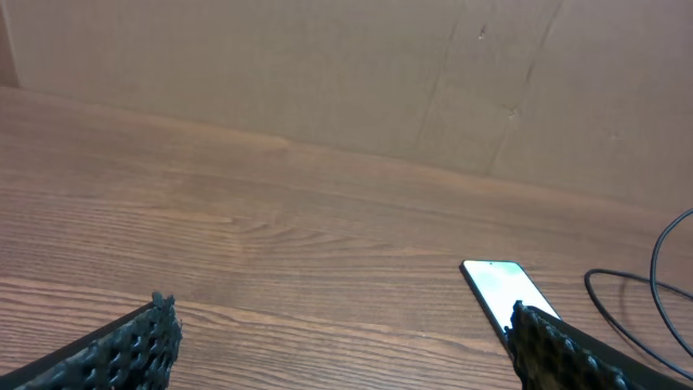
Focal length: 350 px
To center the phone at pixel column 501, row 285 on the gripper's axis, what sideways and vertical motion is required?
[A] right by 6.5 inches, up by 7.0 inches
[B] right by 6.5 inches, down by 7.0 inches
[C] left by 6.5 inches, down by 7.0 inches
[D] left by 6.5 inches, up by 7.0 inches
B

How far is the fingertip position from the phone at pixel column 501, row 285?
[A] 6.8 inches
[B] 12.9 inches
B

